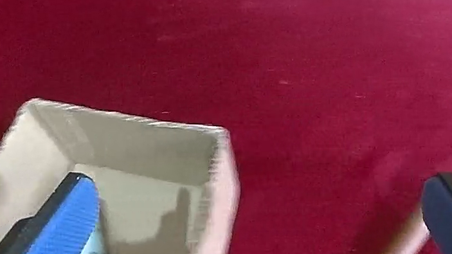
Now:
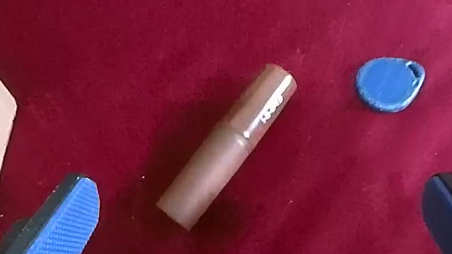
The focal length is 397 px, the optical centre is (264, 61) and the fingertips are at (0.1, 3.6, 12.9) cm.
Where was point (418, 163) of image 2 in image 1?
out of view
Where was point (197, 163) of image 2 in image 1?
[396, 242]
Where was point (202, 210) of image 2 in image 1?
out of view
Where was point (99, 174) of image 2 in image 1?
[318, 245]
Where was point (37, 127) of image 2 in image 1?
[259, 204]
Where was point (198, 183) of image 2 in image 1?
out of view
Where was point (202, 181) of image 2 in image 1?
out of view
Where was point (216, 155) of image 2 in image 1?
[412, 236]
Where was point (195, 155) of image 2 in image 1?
[395, 237]
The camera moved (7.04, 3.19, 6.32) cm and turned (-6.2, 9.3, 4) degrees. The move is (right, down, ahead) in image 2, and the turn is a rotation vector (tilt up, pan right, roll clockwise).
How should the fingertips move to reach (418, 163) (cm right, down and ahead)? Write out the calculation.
Same point in image 1: out of view, so can't triangulate
Estimated depth: about 15.3 cm
Right of the camera: about 6.4 cm
Down from the camera: about 4.3 cm
Offset = (right, down, depth) - fingertips = (6.4, 4.3, 15.3) - (0.1, 3.6, 12.9) = (6.3, 0.7, 2.4) cm
Between the fingers? no
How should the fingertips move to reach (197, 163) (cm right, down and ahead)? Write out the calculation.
Same point in image 1: (396, 242)
Lens distortion: too large to triangulate
Estimated depth: about 14.1 cm
Right of the camera = (x - centre x) * depth / focal length = (197 - 264) * 14.1 / 397 = -2.4 cm
Down from the camera = (y - centre y) * depth / focal length = (163 - 61) * 14.1 / 397 = 3.6 cm
Offset = (right, down, depth) - fingertips = (-2.4, 3.6, 14.1) - (0.1, 3.6, 12.9) = (-2.5, 0.0, 1.2) cm
Between the fingers? maybe
